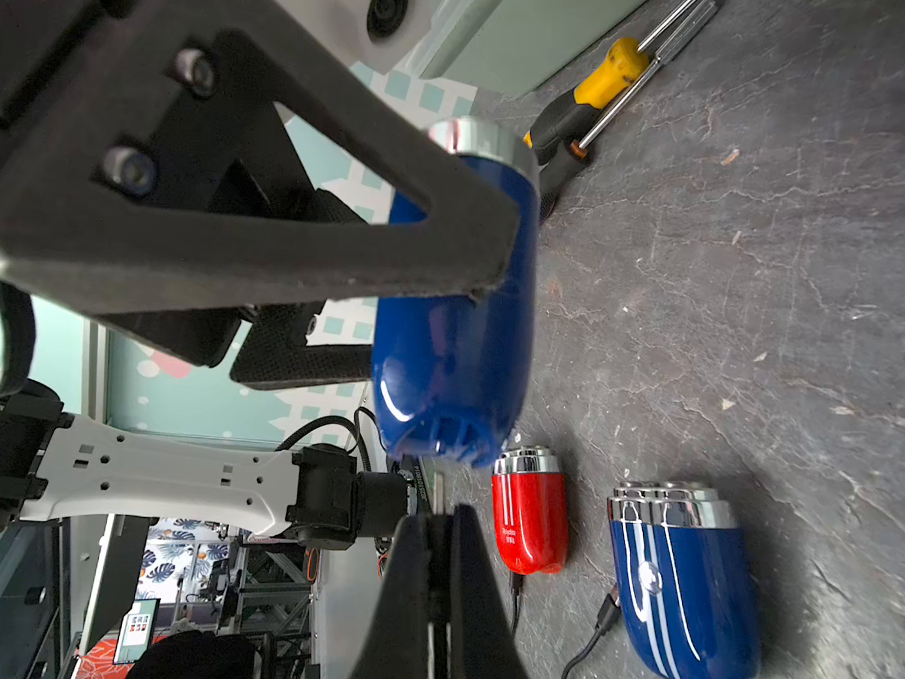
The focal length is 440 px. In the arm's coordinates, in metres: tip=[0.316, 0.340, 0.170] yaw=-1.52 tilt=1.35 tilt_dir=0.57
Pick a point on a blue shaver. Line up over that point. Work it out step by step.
Blue shaver: at (684, 580)
Where the gripper would land: (857, 571)
Gap right in the image ~ -0.044 m
Gap up in the image ~ -0.003 m
Image right, in the arm's axes = (cos(yaw), sin(yaw)) = (cos(-1.52), sin(-1.52)) = (0.051, -0.999)
Image up, in the arm's axes = (-sin(yaw), cos(yaw)) = (0.999, 0.051)
Move = gap right * image right + gap up * image up = -0.044 * (0.051, -0.999) + (-0.003) * (0.999, 0.051) = (-0.005, 0.044) m
Target = tip + move = (0.316, 0.340) + (-0.005, 0.044) = (0.311, 0.384) m
Length of the move = sqrt((-0.005)**2 + 0.044**2) = 0.044 m
Lined up before moving (within 0.02 m)? 0.044 >= 0.02, so no
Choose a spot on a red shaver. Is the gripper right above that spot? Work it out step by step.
Red shaver: at (527, 482)
Where the gripper would land: (857, 571)
Gap right in the image ~ -0.142 m
Gap up in the image ~ 0.048 m
Image right, in the arm's axes = (cos(yaw), sin(yaw)) = (cos(-1.52), sin(-1.52)) = (0.051, -0.999)
Image up, in the arm's axes = (-sin(yaw), cos(yaw)) = (0.999, 0.051)
Move = gap right * image right + gap up * image up = -0.142 * (0.051, -0.999) + 0.048 * (0.999, 0.051) = (0.041, 0.144) m
Target = tip + move = (0.316, 0.340) + (0.041, 0.144) = (0.357, 0.484) m
Length of the move = sqrt(0.041**2 + 0.144**2) = 0.150 m
Lined up (within 0.02 m)? 0.150 >= 0.02, so no
